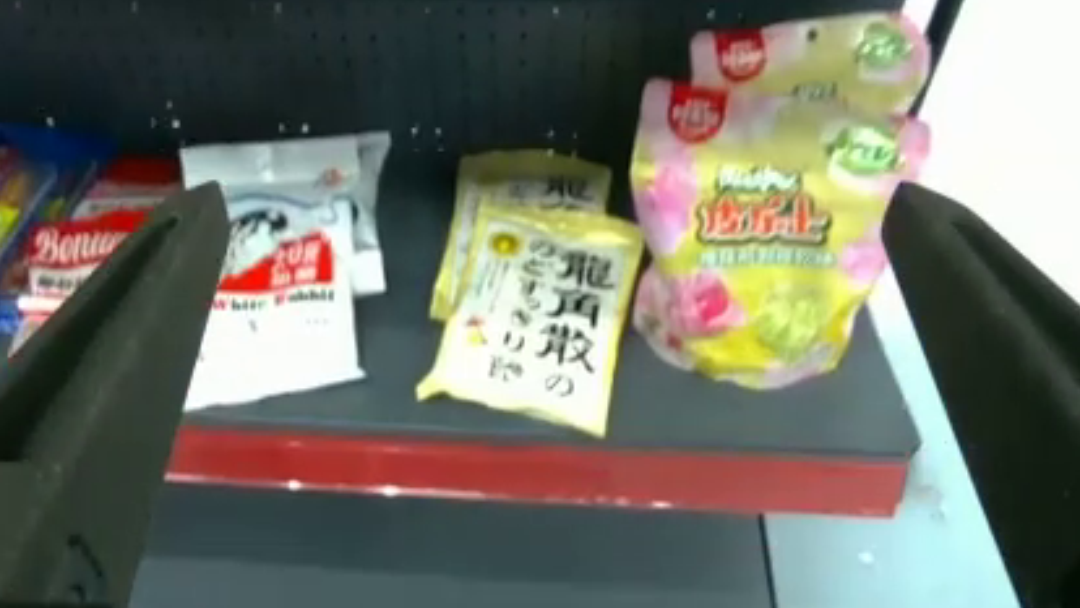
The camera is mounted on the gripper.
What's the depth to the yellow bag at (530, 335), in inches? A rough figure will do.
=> 24 inches
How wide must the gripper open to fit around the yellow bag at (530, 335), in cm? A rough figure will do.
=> 12 centimeters
